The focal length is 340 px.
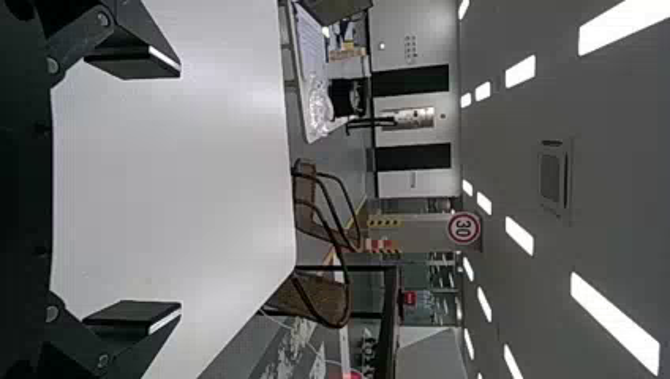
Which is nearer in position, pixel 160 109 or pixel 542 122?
pixel 160 109

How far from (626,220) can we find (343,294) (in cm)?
247.6

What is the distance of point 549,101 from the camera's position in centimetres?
399.5

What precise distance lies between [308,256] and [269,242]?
3578 mm

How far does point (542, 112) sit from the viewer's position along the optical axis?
4176mm

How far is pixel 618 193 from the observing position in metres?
2.750

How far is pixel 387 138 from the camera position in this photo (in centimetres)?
1009.4

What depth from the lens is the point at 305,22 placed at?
46.77 inches

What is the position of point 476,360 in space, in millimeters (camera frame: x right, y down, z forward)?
(3531, 4500, 8849)

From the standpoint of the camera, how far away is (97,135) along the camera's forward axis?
26.6cm

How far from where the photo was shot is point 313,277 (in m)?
1.672

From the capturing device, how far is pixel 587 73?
314.5cm

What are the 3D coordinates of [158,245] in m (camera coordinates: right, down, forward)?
(-0.173, 0.055, 0.326)

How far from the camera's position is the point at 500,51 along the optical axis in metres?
5.919

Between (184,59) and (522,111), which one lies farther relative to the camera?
(522,111)

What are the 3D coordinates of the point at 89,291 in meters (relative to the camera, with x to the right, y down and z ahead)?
(-0.189, 0.078, 0.256)

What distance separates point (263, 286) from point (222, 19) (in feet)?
1.282

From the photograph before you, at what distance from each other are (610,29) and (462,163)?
7.336 m

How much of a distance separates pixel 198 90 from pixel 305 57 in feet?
2.761

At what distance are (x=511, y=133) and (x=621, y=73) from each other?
2.854 m

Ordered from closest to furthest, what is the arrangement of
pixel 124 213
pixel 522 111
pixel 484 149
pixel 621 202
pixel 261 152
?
pixel 124 213
pixel 261 152
pixel 621 202
pixel 522 111
pixel 484 149

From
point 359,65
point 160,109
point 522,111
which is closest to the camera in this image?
point 160,109

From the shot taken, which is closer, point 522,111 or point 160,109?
point 160,109
